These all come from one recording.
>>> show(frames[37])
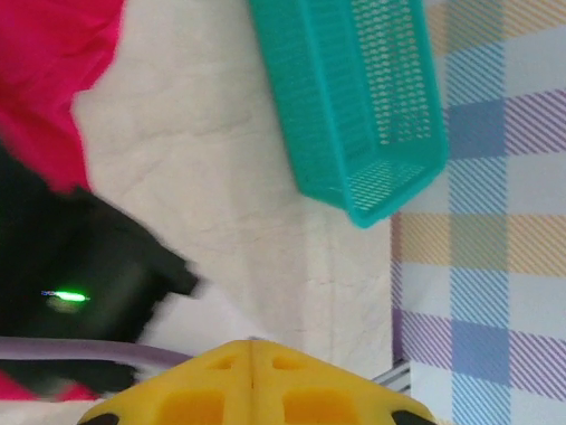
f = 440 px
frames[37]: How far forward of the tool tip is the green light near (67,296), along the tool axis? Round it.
8 centimeters

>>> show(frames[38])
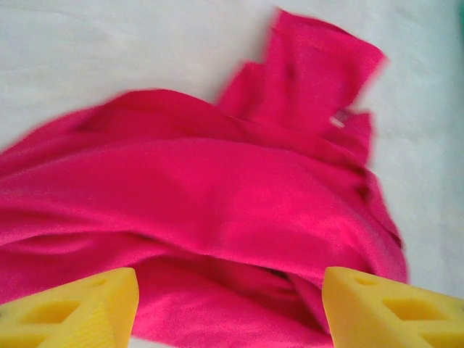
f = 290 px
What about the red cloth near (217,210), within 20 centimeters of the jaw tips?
yes

